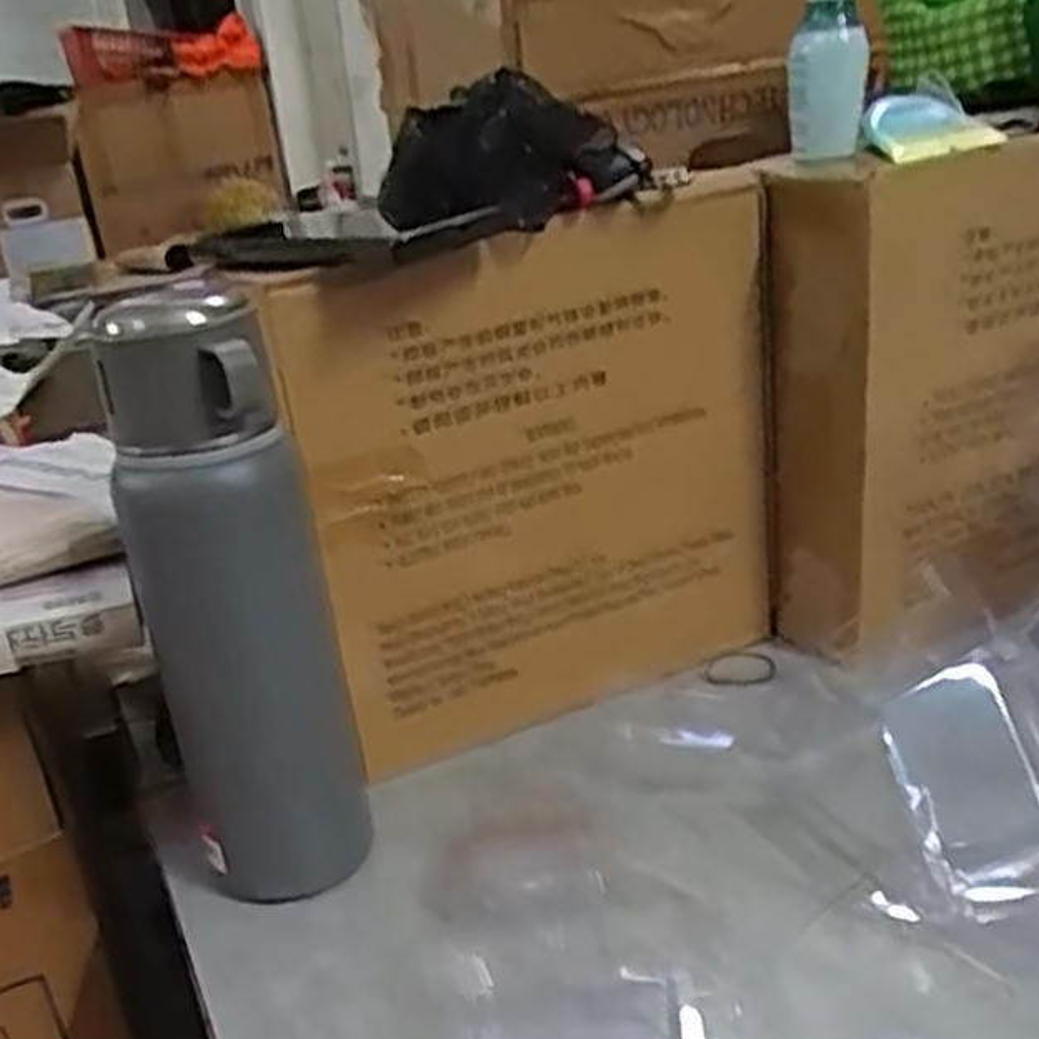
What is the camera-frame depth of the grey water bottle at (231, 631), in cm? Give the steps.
Edge pixels: (160, 288), (302, 899)
Real size parallel to the image plane ≈ 27.8 cm
Size in pixels = √((302 - 160)² + (899 - 288)²) = 627 px
Focal length ≈ 1160 px
Depth = focal length · real size / size in pixels = 1160 · 27.8 / 627 = 51.4 cm
